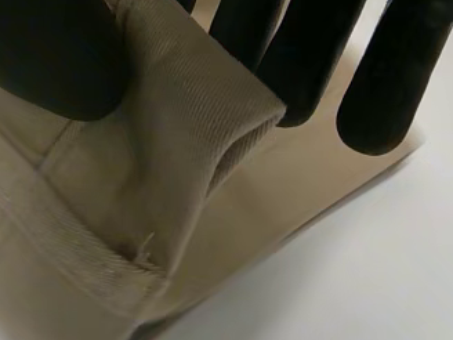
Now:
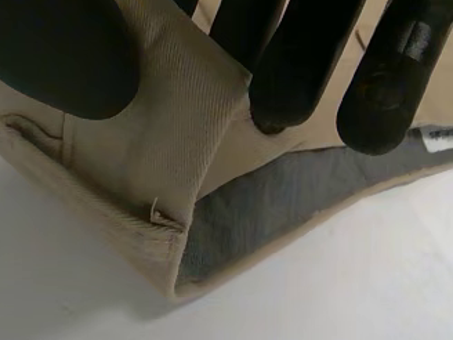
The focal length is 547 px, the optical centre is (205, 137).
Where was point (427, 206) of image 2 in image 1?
[352, 271]
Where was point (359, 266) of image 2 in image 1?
out of view
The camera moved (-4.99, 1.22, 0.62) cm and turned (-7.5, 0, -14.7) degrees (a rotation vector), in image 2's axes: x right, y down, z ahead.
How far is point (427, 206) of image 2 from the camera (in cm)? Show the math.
Match in image 1: (352, 271)
Lens distortion: small
Corrected for the turn = (352, 271) rotated by (7.5, 0, 14.7) degrees = (319, 230)
Shift in x = 319 - 427 = -108 px
Pixels from centre = 319 - 205 = 114 px
Depth = (focal length * move right - pixels from centre * move ahead) / shift = (547 * (-4.99) - 114 * 0.62) / (-108) = (-2729.53 - 70.68) / (-108) = -2800.21 / (-108) = 25.9 cm
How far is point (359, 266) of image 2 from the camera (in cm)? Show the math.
Match in image 1: out of view, so can't triangulate
Depth: about 22.0 cm
